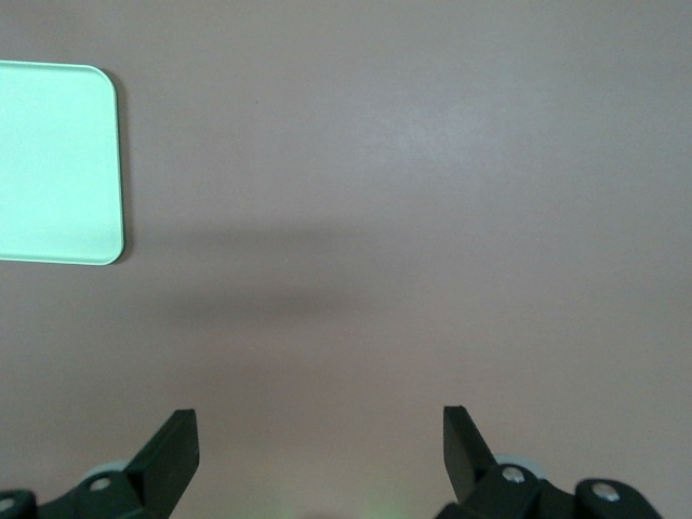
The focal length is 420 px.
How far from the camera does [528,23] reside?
521mm

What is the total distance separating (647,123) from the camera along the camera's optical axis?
1.779 feet

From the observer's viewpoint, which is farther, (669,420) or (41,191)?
(669,420)

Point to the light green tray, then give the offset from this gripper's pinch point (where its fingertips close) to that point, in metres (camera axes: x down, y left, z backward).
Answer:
(54, 162), offset (-0.196, 0.394, -0.407)

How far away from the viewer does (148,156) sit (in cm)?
56.9

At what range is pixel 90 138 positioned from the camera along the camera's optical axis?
0.563 m

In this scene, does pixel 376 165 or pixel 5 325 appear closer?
pixel 376 165

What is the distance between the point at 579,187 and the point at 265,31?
462mm

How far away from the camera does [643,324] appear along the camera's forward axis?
60.0cm

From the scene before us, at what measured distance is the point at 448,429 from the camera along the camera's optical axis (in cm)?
14.2

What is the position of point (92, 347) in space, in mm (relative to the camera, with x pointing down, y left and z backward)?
(132, 390, -631)

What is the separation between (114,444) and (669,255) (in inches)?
34.76

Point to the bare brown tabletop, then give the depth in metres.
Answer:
[433, 195], 0.569 metres

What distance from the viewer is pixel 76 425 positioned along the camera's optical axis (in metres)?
0.661

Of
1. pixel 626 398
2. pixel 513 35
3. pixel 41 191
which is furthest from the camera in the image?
pixel 626 398

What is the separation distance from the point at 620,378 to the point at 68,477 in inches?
34.86

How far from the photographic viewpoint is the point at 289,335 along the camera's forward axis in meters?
0.618

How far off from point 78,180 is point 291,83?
1.063 feet

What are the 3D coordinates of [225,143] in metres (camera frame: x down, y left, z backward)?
(-0.159, 0.166, -0.562)
